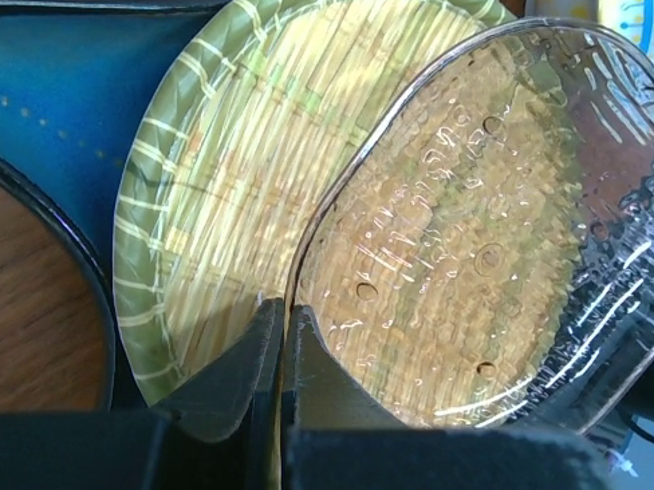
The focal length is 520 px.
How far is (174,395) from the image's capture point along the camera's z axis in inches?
3.33

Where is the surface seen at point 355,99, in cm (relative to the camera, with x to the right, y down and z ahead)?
(0.9, -4.6, 16.3)

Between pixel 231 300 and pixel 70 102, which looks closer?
pixel 70 102

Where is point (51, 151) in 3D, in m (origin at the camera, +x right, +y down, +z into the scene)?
(-0.062, -0.021, 0.115)

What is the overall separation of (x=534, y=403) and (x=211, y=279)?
0.448 feet

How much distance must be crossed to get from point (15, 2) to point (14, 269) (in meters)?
0.08

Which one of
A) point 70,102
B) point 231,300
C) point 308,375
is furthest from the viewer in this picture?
point 231,300

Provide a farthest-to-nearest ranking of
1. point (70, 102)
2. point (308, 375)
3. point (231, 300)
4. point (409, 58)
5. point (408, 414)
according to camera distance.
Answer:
point (408, 414) → point (409, 58) → point (231, 300) → point (70, 102) → point (308, 375)

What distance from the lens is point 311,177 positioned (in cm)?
16.1

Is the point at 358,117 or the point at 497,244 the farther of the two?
the point at 497,244

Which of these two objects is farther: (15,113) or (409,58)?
(409,58)

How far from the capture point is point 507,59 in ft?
0.56

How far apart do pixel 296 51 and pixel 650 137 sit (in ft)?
0.41

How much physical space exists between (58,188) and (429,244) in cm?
12.0

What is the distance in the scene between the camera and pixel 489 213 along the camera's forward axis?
7.60 inches

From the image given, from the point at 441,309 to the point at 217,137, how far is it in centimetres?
10.3

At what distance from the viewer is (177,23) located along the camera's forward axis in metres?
0.13

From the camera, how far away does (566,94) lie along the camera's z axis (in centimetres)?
17.7

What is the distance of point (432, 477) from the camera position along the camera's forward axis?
0.103 ft

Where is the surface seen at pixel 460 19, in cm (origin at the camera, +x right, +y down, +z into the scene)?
(4.4, -7.5, 17.1)

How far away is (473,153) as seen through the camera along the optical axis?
0.18 meters

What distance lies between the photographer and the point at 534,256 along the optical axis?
7.97 inches

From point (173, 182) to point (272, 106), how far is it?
0.121ft
